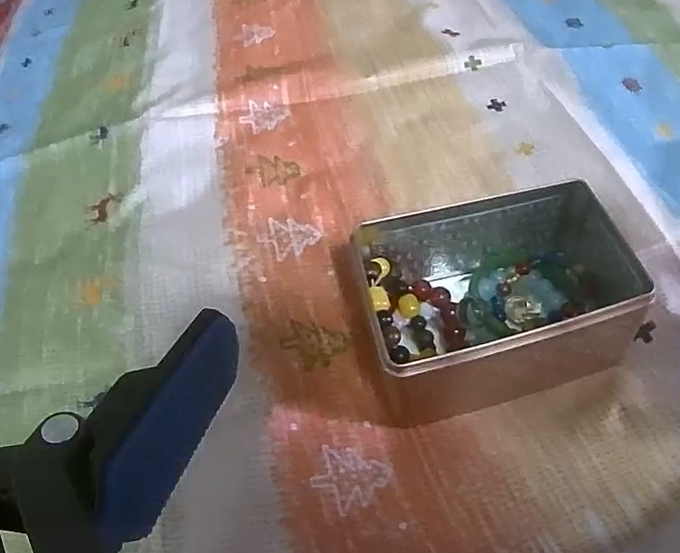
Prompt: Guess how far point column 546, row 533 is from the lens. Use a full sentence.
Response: From where the picture was taken, point column 546, row 533 is about 9.2 inches away.

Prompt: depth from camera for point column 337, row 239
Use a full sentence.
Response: By my estimate, point column 337, row 239 is 14.4 inches from the camera.

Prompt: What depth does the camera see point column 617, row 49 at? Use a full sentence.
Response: Seen from the camera, point column 617, row 49 lies at a depth of 18.1 inches.

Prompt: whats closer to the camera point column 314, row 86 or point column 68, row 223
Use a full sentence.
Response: Of point column 314, row 86 and point column 68, row 223, the one in front from the camera's view is point column 68, row 223.

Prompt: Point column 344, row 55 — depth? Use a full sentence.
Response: Along the camera's viewing axis, point column 344, row 55 is 19.0 inches out.

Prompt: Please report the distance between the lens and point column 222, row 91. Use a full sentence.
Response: From the viewpoint of this photo, point column 222, row 91 is 18.3 inches away.

